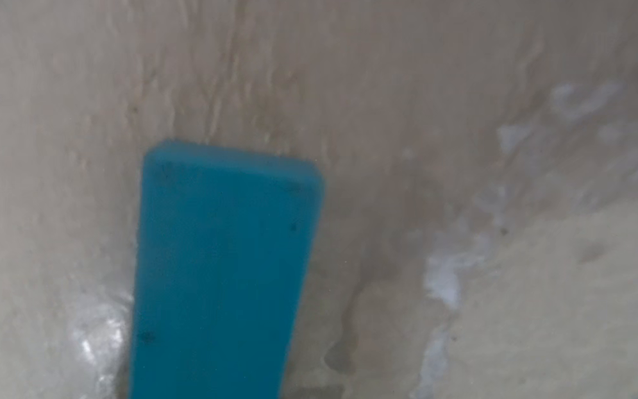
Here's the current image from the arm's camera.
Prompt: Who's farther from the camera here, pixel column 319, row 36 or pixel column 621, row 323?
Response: Pixel column 621, row 323

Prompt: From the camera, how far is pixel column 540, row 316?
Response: 100 millimetres

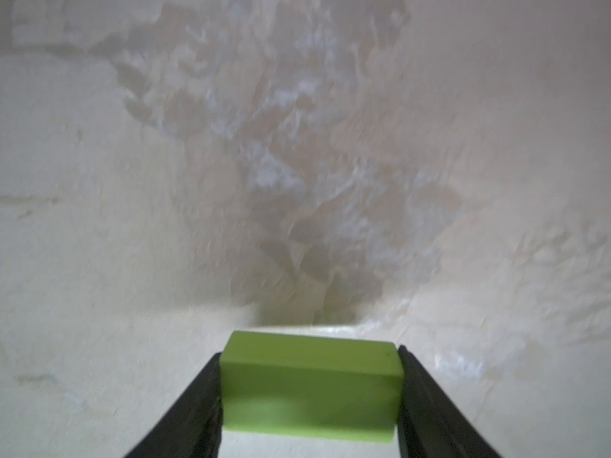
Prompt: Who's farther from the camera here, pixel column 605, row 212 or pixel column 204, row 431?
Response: Pixel column 605, row 212

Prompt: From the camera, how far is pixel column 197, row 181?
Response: 116 millimetres

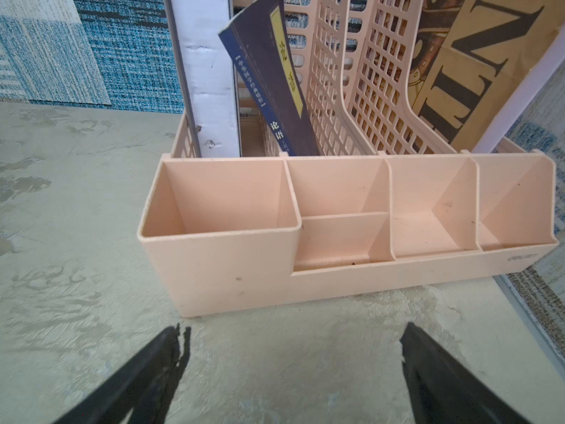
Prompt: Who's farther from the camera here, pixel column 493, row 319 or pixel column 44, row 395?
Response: Pixel column 493, row 319

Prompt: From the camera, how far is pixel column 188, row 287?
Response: 155 millimetres

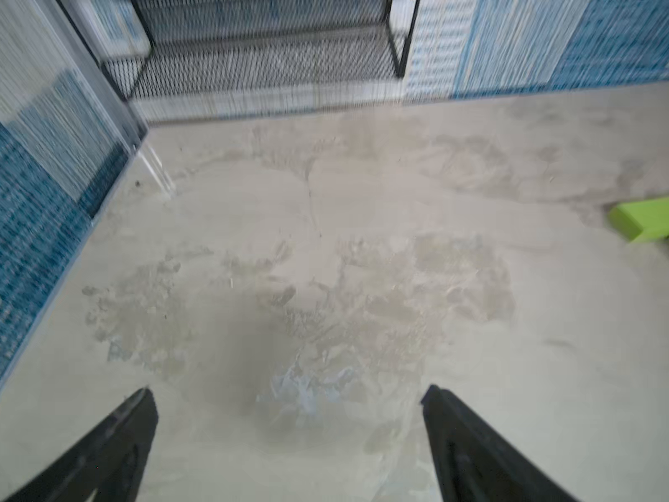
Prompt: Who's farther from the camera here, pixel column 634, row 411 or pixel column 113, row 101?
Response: Pixel column 113, row 101

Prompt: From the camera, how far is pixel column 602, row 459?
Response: 189 millimetres

